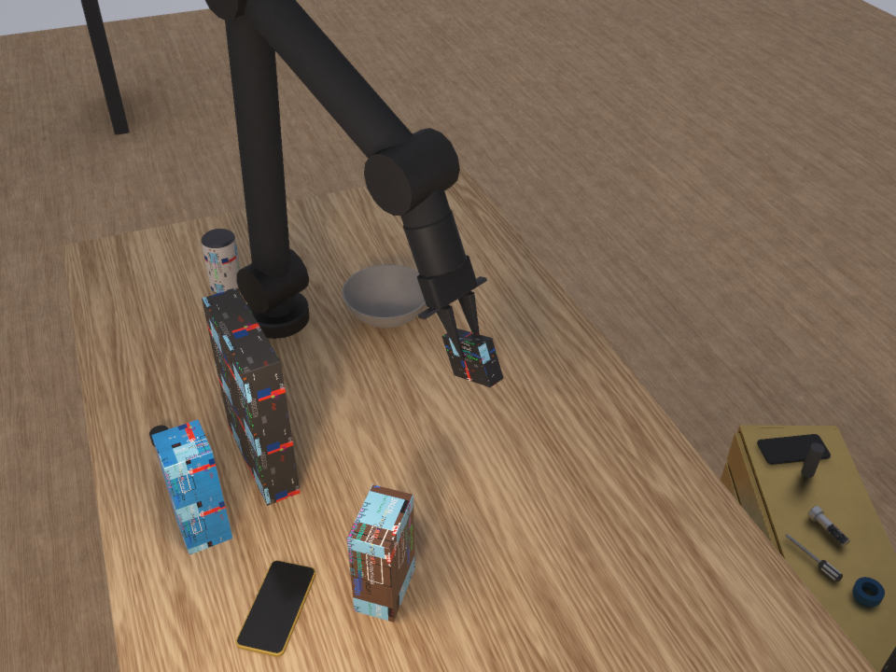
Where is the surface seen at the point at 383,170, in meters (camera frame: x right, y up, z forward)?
(-0.089, 0.227, 1.240)

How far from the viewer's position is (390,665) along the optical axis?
1223mm

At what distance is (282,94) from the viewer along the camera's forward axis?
15.218ft

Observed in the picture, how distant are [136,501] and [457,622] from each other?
0.549 meters

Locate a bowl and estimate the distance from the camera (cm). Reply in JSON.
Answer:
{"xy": [384, 295], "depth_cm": 182.8}

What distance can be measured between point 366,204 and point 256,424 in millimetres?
907

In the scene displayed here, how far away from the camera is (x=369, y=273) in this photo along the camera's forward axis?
5.962 ft

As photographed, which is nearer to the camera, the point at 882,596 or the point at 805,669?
the point at 805,669

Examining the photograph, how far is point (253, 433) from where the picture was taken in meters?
1.321

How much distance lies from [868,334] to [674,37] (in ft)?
8.753

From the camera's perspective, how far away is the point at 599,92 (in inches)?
184.64

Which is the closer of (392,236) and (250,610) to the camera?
(250,610)

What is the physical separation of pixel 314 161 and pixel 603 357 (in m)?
2.709

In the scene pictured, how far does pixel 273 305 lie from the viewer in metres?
1.686

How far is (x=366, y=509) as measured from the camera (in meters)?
1.211

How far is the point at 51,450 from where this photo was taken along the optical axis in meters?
2.768

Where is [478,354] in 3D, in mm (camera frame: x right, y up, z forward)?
(46, -27, 1361)

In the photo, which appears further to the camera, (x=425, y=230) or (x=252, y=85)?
(x=252, y=85)

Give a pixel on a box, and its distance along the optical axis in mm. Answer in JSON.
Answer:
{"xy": [475, 358], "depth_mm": 1374}
